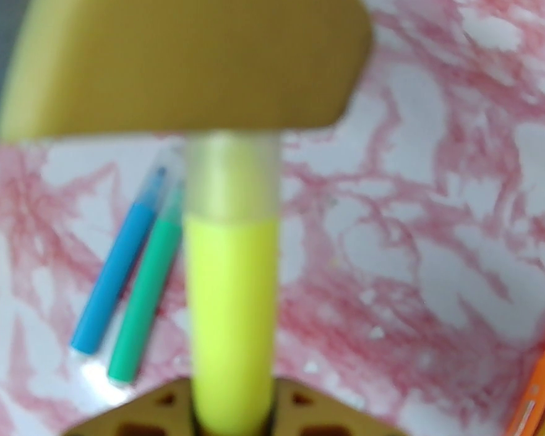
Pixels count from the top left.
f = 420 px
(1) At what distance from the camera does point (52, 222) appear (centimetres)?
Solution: about 24.4 cm
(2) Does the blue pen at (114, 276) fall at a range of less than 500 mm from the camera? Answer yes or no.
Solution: yes
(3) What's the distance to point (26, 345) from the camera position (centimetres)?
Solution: about 22.2 cm
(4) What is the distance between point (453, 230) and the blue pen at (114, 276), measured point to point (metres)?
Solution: about 0.184 m
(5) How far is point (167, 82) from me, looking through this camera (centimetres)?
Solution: about 3.4 cm
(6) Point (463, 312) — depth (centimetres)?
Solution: about 19.1 cm
